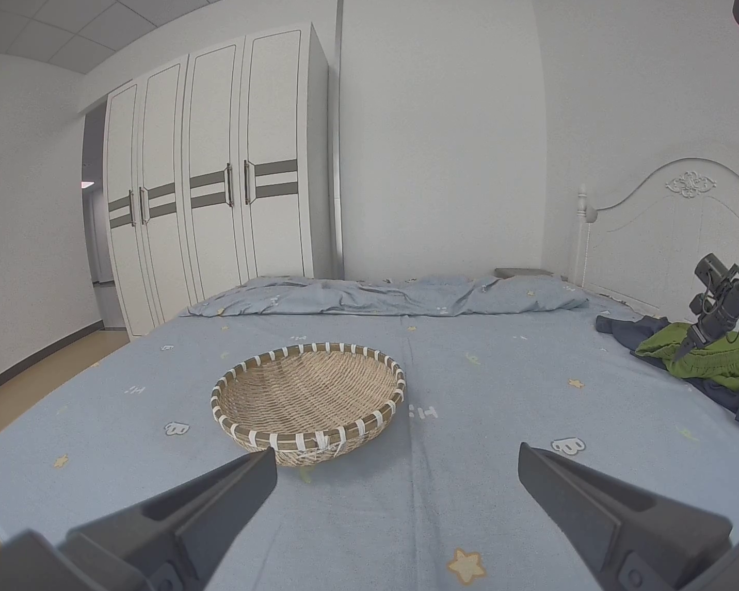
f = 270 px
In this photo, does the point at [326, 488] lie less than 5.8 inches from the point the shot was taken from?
no
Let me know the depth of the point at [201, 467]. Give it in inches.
roughly 11.3 inches
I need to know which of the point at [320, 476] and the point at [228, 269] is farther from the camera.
the point at [228, 269]
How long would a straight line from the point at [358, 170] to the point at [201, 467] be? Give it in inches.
roughly 73.5 inches
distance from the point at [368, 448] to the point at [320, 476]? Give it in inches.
roughly 3.0 inches
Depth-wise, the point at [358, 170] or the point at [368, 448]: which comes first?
the point at [368, 448]
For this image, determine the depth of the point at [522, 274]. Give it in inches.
roughly 64.0 inches
